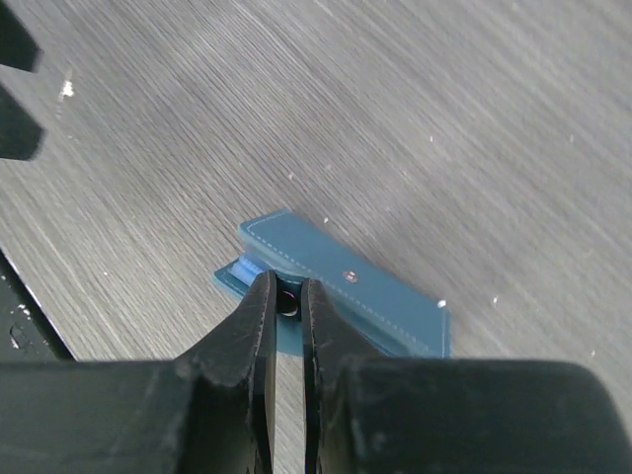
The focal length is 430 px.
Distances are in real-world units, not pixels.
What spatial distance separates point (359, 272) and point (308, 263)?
38 millimetres

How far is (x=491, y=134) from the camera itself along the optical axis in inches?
9.94

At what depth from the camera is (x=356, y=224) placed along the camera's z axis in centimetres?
25.2

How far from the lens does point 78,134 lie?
0.899ft

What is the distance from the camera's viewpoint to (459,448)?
3.1cm

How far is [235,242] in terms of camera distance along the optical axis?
10.08 inches

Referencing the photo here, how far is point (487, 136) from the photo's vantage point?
0.25 metres

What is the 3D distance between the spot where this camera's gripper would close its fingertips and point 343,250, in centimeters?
9.4

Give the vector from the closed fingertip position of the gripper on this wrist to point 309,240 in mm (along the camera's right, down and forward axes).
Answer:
(6, -16, 73)

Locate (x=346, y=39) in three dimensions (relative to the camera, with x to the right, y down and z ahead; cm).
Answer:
(1.9, -12.3, 26.8)

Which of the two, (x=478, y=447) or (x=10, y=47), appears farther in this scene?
(x=10, y=47)

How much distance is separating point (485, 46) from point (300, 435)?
25.3 centimetres

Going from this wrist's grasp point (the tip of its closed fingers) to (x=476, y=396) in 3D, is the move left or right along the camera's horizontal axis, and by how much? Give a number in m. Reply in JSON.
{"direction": "right", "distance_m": 0.022}

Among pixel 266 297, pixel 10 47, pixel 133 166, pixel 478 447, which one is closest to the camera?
pixel 478 447

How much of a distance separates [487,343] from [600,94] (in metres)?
0.16

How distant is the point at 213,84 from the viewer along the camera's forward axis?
0.889ft

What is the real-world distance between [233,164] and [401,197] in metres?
0.10

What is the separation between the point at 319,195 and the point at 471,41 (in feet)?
0.43

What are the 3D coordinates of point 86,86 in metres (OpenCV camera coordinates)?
(-0.154, -0.101, 0.279)

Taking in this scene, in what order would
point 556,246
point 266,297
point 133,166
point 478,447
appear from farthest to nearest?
point 133,166, point 556,246, point 266,297, point 478,447

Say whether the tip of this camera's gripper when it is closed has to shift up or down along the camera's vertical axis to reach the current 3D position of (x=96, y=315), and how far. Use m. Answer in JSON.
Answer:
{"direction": "down", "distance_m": 0.031}

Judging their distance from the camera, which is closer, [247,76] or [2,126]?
[2,126]

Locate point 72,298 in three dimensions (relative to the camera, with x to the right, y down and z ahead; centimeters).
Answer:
(-15.3, 3.9, 26.0)

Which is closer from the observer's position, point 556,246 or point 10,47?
point 10,47

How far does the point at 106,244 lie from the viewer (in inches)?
10.34

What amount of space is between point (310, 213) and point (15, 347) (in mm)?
203

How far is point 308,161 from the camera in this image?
0.850ft
